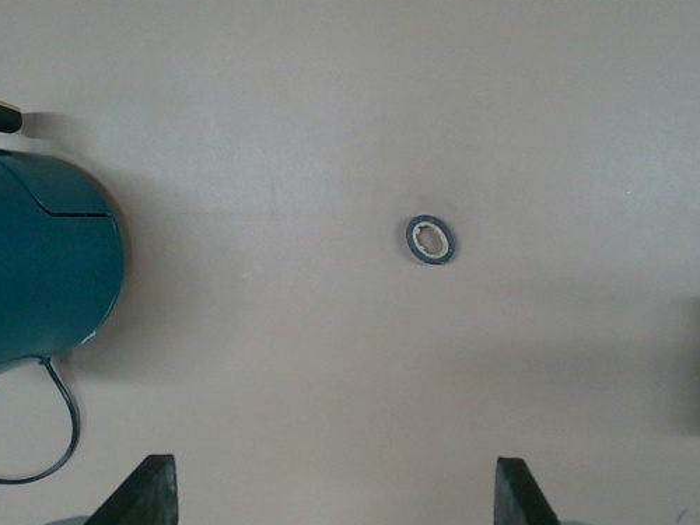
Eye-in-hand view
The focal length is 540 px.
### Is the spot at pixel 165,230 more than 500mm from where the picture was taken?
Yes

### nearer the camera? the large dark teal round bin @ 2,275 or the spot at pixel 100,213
large dark teal round bin @ 2,275

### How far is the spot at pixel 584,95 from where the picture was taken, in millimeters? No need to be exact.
567

